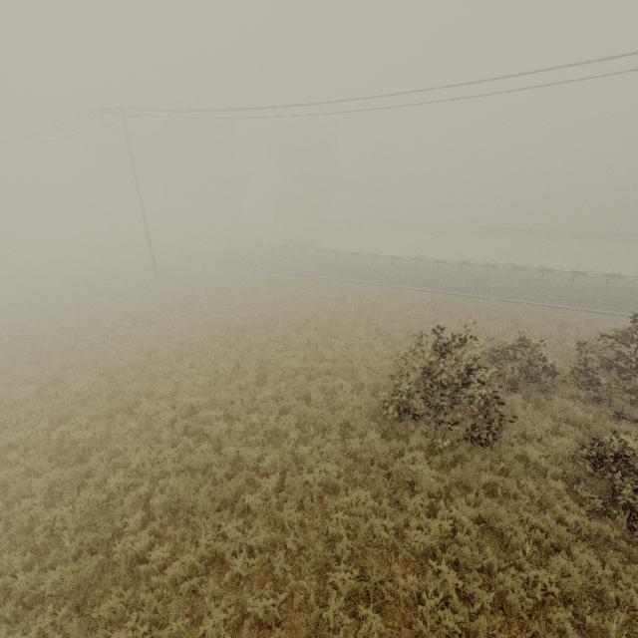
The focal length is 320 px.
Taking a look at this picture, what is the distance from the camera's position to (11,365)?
13219 millimetres

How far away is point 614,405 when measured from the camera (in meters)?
10.5

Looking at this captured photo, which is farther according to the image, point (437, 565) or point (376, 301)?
point (376, 301)

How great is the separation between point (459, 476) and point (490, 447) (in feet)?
6.43

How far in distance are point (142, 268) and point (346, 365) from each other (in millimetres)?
24258

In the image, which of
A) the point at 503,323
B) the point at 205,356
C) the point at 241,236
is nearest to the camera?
the point at 205,356

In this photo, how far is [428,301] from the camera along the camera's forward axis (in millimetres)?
19750

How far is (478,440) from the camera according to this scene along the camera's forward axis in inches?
324

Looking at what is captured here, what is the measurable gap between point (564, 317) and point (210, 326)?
1885 cm

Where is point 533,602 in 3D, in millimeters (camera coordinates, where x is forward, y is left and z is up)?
(5750, -3872, -5112)

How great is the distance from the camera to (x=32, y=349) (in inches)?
557

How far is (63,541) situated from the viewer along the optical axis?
22.0 feet

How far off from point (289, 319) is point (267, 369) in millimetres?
5578

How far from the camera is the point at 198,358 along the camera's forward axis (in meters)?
13.3

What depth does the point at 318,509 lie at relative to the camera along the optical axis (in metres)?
7.35

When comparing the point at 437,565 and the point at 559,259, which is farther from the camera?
the point at 559,259

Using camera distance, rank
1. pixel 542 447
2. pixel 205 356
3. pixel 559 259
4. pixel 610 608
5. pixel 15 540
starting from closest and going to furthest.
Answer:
pixel 610 608
pixel 15 540
pixel 542 447
pixel 205 356
pixel 559 259

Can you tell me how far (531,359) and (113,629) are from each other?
40.1 ft

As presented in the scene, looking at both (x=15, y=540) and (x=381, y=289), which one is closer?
(x=15, y=540)

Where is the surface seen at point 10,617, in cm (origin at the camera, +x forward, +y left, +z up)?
(544, 526, -509)

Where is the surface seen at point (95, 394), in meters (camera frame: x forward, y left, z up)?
(11.65, 8.17, -2.75)
